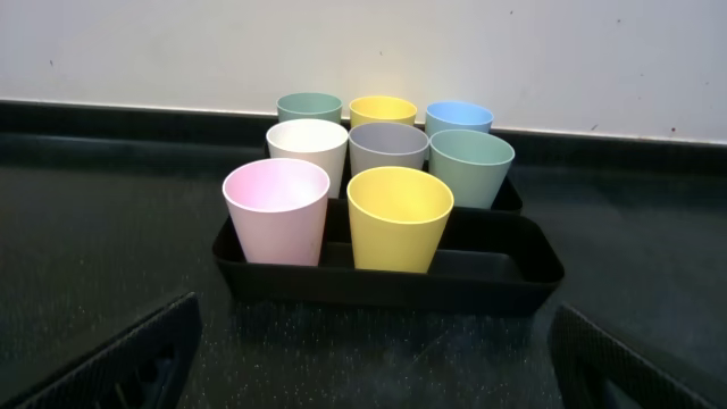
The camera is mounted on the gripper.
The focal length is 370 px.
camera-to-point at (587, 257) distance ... 35.2 cm
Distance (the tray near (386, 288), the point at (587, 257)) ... 21.9 cm
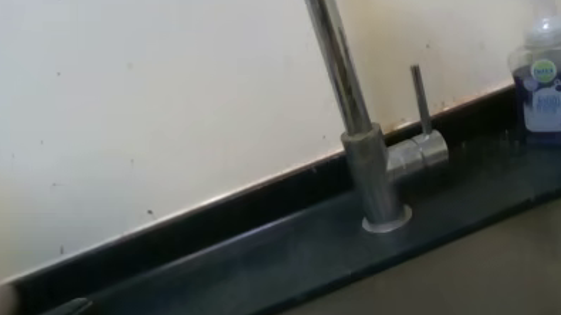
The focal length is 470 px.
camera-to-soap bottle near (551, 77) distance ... 43.8 cm
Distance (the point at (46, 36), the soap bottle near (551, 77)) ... 48.6 cm
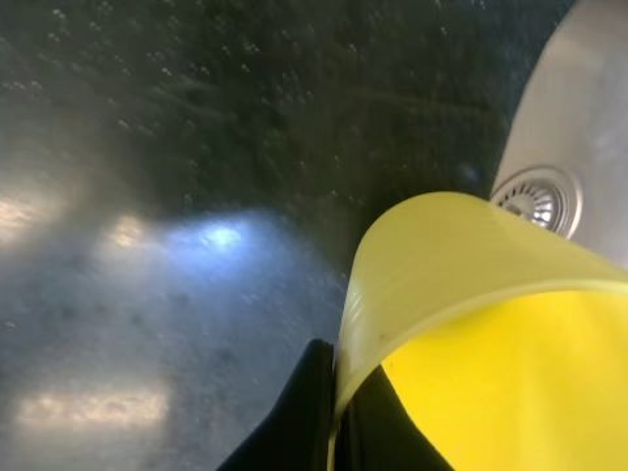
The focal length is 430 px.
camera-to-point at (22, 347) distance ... 13.3 cm
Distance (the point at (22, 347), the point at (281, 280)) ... 8.5 cm
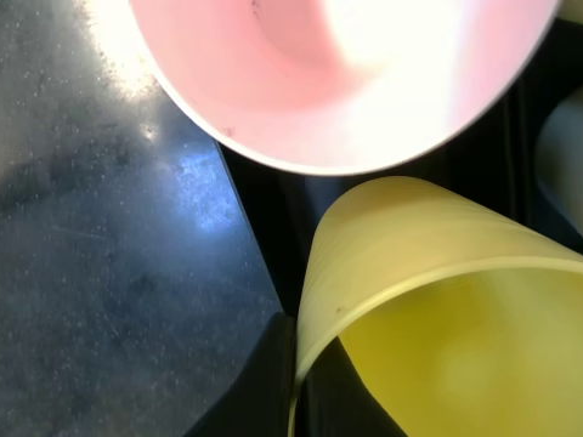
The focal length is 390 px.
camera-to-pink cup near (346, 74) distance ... 14.4 cm
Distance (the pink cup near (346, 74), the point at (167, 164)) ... 8.3 cm
